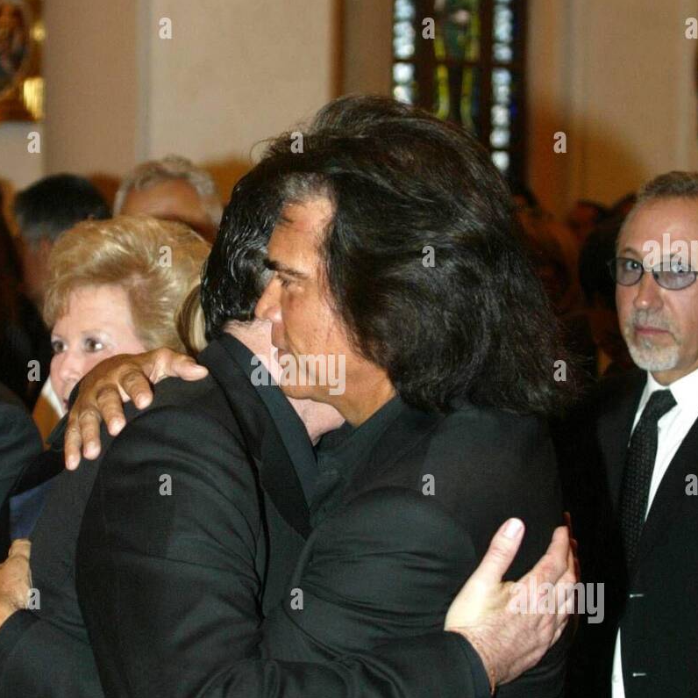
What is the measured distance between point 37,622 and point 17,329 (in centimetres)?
353

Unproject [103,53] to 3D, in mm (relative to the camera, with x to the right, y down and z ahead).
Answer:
(-1486, -1778, 9731)

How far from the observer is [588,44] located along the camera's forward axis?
12.9 metres

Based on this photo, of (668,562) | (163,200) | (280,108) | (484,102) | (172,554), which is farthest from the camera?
(484,102)

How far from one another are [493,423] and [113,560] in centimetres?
60

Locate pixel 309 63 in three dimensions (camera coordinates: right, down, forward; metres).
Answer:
(-0.23, -1.70, 9.66)

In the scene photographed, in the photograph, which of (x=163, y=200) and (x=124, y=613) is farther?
(x=163, y=200)

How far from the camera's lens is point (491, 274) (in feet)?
7.88

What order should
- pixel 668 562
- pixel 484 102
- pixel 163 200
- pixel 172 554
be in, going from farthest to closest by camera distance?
pixel 484 102 > pixel 163 200 > pixel 668 562 > pixel 172 554

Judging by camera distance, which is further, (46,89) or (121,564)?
(46,89)

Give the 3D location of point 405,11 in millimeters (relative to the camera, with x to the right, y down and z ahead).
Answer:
(464, -2777, 13400)

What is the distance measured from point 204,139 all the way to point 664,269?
560 centimetres

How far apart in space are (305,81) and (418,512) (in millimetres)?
7627

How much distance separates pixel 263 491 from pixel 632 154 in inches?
427

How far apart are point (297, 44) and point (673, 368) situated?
5.98 metres

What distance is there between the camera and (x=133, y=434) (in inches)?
89.8

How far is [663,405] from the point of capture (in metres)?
4.07

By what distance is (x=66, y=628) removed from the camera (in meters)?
2.34

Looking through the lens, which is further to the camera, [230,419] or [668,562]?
[668,562]

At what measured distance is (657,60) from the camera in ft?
42.1

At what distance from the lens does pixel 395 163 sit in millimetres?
2367

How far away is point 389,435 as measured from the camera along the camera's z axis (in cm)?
240

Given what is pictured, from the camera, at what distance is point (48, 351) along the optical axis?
5.88 metres
